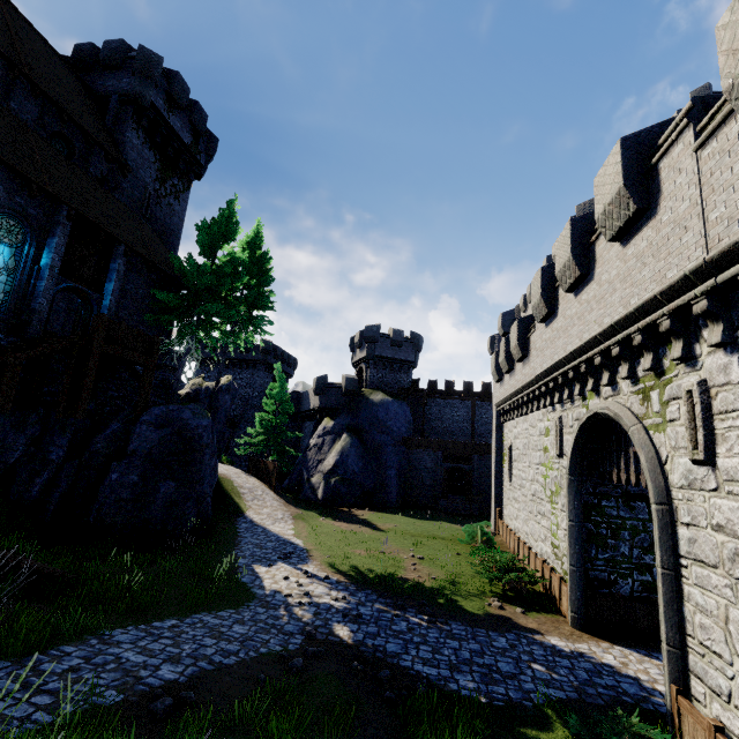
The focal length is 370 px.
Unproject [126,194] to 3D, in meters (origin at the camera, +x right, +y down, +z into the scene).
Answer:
(-14.89, -10.72, 22.64)

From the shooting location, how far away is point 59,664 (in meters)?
6.43

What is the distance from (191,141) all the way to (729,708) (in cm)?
3621

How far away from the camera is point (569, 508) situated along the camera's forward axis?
1216 centimetres

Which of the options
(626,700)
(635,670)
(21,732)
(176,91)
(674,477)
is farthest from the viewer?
(176,91)

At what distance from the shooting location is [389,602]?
1227 cm

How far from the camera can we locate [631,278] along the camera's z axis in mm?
8414

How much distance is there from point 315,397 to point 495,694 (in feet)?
110

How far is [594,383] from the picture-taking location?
10.9m

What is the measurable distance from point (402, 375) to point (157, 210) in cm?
2610

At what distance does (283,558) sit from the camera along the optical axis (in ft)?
51.6

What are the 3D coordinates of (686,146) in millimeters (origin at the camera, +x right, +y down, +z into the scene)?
(5767, -4065, 6723)

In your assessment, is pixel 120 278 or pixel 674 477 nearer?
pixel 674 477

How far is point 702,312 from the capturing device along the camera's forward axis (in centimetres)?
636

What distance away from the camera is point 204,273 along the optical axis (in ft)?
64.7

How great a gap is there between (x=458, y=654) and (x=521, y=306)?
4052 centimetres

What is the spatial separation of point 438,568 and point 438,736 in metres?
10.3

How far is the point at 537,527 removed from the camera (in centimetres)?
1625

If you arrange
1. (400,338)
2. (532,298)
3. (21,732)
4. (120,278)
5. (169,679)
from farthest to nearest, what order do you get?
(400,338) → (120,278) → (532,298) → (169,679) → (21,732)

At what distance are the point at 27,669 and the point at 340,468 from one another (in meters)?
27.4

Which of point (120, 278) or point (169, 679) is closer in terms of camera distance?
point (169, 679)

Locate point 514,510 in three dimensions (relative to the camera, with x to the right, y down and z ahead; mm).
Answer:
(8070, 7878, 20578)

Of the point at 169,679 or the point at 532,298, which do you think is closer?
the point at 169,679
